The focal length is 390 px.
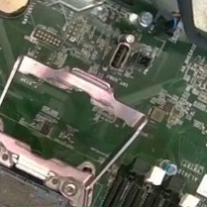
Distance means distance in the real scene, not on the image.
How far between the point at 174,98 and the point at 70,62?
2.41 inches

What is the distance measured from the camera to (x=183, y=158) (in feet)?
0.758

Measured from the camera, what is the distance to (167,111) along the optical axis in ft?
0.748

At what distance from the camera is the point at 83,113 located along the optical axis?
0.219m

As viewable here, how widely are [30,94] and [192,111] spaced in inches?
3.56

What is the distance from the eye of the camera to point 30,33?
0.212 m

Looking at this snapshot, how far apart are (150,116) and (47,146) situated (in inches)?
2.32

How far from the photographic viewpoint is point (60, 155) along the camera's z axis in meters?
0.217

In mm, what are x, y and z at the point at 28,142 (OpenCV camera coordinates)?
(-41, 21, 213)

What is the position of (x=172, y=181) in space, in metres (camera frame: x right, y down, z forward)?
(0.034, 0.040, 0.210)

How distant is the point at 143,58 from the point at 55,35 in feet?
0.159

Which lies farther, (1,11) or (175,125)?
(175,125)

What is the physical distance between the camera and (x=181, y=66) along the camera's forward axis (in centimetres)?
23.0

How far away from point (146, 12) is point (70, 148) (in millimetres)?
85

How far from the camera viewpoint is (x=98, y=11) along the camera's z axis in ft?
0.723

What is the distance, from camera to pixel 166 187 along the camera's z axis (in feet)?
0.689

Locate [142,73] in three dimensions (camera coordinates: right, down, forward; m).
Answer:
(0.020, -0.016, 0.226)

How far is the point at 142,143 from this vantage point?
226 mm

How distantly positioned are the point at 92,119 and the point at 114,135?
15mm
